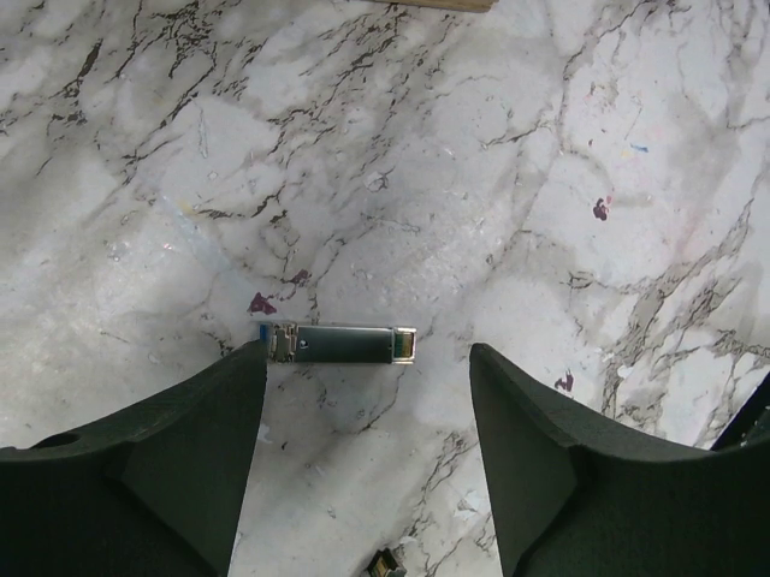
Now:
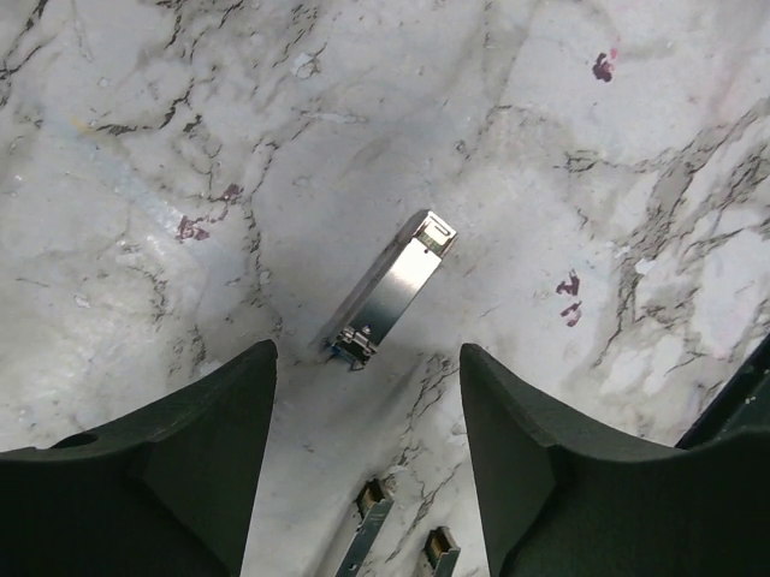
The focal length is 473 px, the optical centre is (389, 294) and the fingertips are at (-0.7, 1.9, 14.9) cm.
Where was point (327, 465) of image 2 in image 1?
[346, 532]
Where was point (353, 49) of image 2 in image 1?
[415, 173]
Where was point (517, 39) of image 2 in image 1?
[539, 180]
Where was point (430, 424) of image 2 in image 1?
[440, 499]
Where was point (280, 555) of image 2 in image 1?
out of view
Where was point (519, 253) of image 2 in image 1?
[527, 351]
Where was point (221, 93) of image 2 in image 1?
[306, 194]
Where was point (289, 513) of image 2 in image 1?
out of view
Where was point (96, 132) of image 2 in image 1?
[198, 215]
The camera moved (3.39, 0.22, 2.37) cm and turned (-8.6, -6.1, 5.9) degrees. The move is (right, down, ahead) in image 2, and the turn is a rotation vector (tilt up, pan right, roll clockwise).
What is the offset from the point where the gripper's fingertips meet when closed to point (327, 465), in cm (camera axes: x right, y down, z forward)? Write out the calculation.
In image 1: (346, 532)
Lens distortion: small
With the camera's turn undone = (346, 532) rotated by (8.6, 6.1, -5.9) degrees = (417, 449)
Shift in x = 417 - 327 = 90 px
Pixels from centre = 417 - 389 = 28 px
Depth = (focal length × move right - pixels from centre × move ahead) / shift = (473 × 3.39 - 28 × 2.37) / 90 = (1603.47 - 66.36) / 90 = 1537.11 / 90 = 17.1 cm
Right of the camera = (x - centre x) × depth / focal length = (327 - 389) × 17.1 / 473 = -2.2 cm
Down from the camera = (y - centre y) × depth / focal length = (465 - 294) × 17.1 / 473 = 6.2 cm
Offset = (right, down, depth) - fingertips = (-2.2, 6.2, 17.1) - (-0.7, 1.9, 14.9) = (-1.5, 4.3, 2.2) cm
Is that point where the fingertips would close? no
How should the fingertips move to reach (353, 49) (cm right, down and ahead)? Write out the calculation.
In image 1: (415, 173)
Lens distortion: small
With the camera's turn undone = (415, 173) rotated by (8.6, 6.1, -5.9) degrees = (451, 87)
Shift in x = 451 - 353 = 98 px
Pixels from centre = 451 - 389 = 62 px
Depth = (focal length × move right - pixels from centre × move ahead) / shift = (473 × 3.39 - 62 × 2.37) / 98 = (1603.47 - 146.94) / 98 = 1456.53 / 98 = 14.9 cm
Right of the camera = (x - centre x) × depth / focal length = (353 - 389) × 14.9 / 473 = -1.1 cm
Down from the camera = (y - centre y) × depth / focal length = (49 - 294) × 14.9 / 473 = -7.7 cm
Offset = (right, down, depth) - fingertips = (-1.1, -7.7, 14.9) - (-0.7, 1.9, 14.9) = (-0.4, -9.6, 0.0) cm
Is that point where the fingertips would close? no
